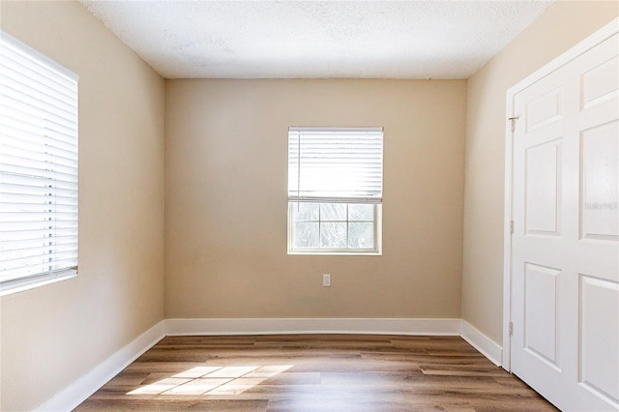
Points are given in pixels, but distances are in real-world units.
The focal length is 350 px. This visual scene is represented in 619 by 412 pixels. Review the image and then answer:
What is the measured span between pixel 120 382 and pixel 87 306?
2.04ft

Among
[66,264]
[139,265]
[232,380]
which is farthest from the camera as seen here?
[139,265]

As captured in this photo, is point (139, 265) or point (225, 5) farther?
point (139, 265)

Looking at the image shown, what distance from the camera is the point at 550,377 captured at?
85.8 inches

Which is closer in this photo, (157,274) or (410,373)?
(410,373)

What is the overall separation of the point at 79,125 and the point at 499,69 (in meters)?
3.08

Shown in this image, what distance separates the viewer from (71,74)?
2.08 m

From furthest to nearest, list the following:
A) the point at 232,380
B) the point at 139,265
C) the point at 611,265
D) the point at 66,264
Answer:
1. the point at 139,265
2. the point at 232,380
3. the point at 66,264
4. the point at 611,265

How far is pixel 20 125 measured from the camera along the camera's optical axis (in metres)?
1.75

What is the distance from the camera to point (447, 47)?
2.76m

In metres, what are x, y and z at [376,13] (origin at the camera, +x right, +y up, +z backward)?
(0.43, 1.24, -2.27)

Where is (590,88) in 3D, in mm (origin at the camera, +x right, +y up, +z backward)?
(1515, 634, -1896)

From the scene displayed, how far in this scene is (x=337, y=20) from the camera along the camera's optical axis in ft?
7.75

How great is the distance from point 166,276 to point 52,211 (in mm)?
1566

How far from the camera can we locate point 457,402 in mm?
2199

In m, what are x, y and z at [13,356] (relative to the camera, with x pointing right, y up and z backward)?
(-1.43, -0.73, -1.70)

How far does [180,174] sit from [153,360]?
5.41 feet

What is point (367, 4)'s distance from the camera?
2178 mm

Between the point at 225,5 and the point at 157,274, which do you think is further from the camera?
the point at 157,274

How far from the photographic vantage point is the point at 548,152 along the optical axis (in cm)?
222

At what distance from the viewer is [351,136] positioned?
3436 millimetres

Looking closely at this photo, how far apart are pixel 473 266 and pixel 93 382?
3.10 metres

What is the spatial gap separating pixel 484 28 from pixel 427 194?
1481 mm
